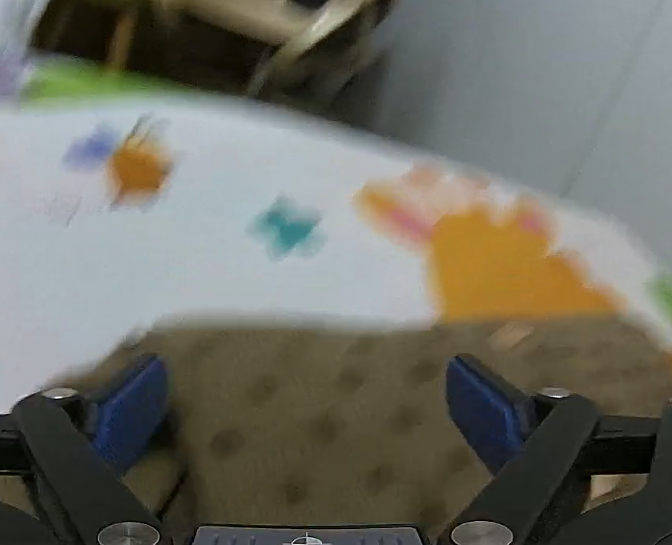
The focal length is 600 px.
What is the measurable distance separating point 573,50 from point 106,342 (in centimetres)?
106.5

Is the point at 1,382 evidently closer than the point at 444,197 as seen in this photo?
Yes

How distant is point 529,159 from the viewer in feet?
3.81

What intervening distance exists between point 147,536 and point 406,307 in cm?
29.8

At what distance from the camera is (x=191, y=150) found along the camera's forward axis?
39.5 centimetres

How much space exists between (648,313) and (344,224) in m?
0.27

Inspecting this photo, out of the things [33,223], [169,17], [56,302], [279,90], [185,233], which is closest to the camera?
[56,302]

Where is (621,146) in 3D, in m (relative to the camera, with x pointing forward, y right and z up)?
(0.959, 0.505, 0.212)

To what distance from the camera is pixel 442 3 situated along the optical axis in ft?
4.56

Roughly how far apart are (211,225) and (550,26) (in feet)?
3.29

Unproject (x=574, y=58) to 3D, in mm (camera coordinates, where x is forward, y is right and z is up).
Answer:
(1038, 464, 401)

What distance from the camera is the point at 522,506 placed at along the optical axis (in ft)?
0.23

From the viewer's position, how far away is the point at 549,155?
3.650ft

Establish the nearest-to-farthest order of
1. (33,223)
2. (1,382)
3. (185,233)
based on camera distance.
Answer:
1. (1,382)
2. (33,223)
3. (185,233)

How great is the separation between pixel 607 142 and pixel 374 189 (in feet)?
2.41

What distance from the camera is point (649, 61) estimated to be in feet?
2.90

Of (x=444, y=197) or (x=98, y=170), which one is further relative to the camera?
(x=444, y=197)

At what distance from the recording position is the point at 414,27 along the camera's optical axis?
1.50m

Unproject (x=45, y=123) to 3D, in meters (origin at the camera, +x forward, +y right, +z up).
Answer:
(0.352, -0.190, 0.095)

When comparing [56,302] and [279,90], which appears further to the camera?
[279,90]

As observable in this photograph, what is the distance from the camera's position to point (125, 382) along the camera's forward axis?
10.9 centimetres

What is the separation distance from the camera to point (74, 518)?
63 millimetres

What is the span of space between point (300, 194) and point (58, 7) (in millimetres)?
1387
